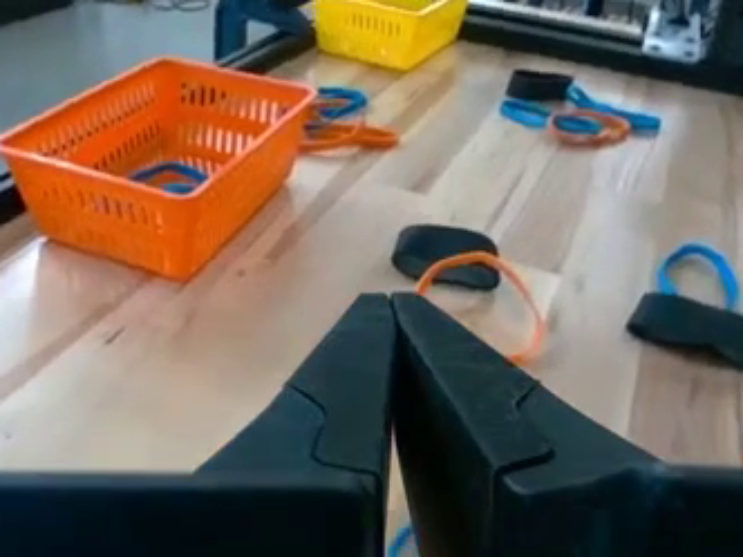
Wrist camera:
Input: If you covered the right half of this photo with your hand, would most of the orange basket near (193, 115) still be visible?
Output: yes
Input: If air were blown at the orange basket near (193, 115) from the outside inward toward the photo's middle, which way would the orange basket near (193, 115) be pushed, left or right?
Output: right
